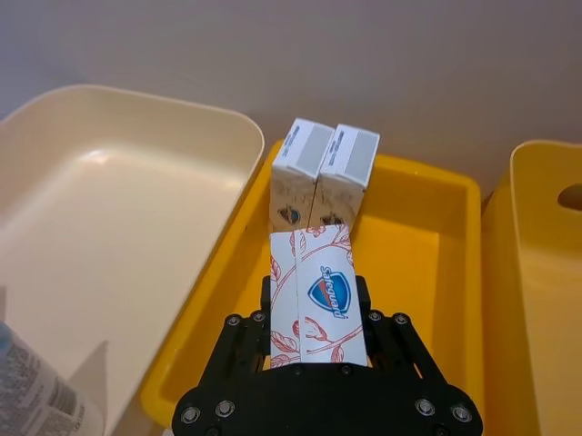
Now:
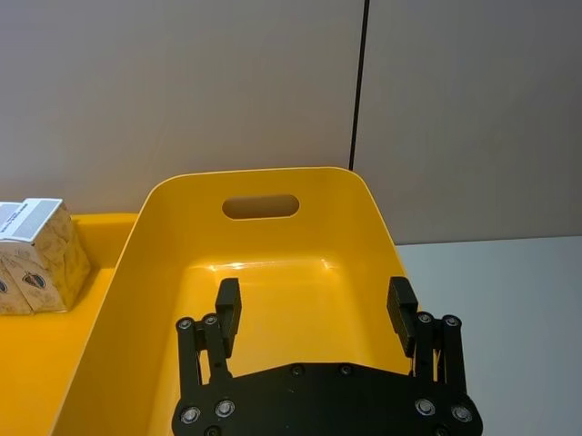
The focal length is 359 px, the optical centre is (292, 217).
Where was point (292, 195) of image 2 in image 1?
out of view
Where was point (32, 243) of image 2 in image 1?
[364, 189]
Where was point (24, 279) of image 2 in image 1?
[322, 218]
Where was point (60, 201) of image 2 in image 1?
[378, 137]
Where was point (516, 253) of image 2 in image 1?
out of view
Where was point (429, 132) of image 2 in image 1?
out of view
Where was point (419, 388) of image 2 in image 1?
on the gripper
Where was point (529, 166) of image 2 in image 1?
out of view
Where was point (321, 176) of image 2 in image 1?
out of view
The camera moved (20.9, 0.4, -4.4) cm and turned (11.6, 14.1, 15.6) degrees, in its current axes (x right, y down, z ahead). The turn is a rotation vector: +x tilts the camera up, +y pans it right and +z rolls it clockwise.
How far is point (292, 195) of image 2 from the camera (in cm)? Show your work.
Same point in image 1: out of view, so can't triangulate
Depth ≈ 37.8 cm
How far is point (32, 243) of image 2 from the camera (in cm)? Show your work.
Same point in image 1: (364, 189)
Lens distortion: small
With the camera's turn undone = (364, 189) rotated by (-11.6, -14.1, -15.6) degrees = (275, 255)
Disparity in x = 275 - 32 = 243 px
Pixels from centre = 275 - 292 = -17 px
Depth = (focal length · move right - pixels from centre · move ahead) / disparity = (359 · 20.9 - (-17) · (-4.4)) / 243 = (7503.1 - 74.8) / 243 = 7428.3 / 243 = 30.6 cm
